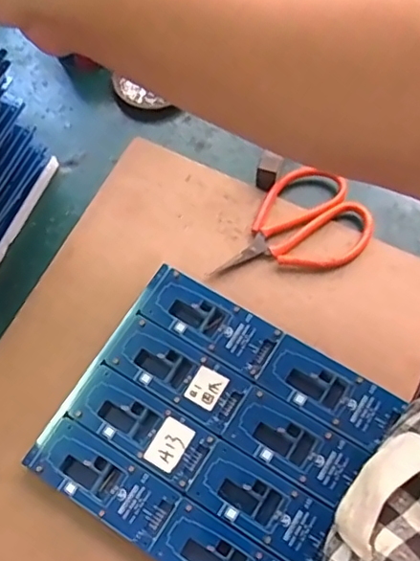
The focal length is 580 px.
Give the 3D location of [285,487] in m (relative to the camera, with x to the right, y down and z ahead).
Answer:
(0.045, 0.125, 0.340)

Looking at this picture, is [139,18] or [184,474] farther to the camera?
[184,474]

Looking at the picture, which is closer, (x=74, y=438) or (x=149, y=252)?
(x=74, y=438)

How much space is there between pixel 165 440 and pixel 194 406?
0.028 meters

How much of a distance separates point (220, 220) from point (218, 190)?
25 millimetres

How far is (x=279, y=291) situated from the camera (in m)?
0.407

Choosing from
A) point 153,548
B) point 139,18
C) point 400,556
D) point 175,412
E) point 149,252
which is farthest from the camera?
point 149,252

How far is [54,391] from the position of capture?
379 mm

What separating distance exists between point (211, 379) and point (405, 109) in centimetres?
19.2

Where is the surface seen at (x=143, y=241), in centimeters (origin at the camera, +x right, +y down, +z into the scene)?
(-4.8, -2.6, 41.9)

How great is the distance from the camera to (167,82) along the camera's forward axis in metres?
0.300

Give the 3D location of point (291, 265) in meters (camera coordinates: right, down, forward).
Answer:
(0.056, -0.009, 0.410)

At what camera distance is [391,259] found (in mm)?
414

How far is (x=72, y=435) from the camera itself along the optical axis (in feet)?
1.165

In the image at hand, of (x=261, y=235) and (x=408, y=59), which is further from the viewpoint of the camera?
(x=261, y=235)

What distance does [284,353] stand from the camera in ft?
1.227

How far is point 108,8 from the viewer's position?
0.907ft

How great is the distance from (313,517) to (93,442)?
141 mm

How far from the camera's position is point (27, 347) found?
0.393m

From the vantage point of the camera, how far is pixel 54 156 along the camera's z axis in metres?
0.446

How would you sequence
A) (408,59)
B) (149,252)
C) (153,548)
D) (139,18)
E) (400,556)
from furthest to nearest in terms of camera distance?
(149,252)
(153,548)
(139,18)
(408,59)
(400,556)

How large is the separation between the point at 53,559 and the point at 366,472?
0.678ft

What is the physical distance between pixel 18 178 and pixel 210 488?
0.254m
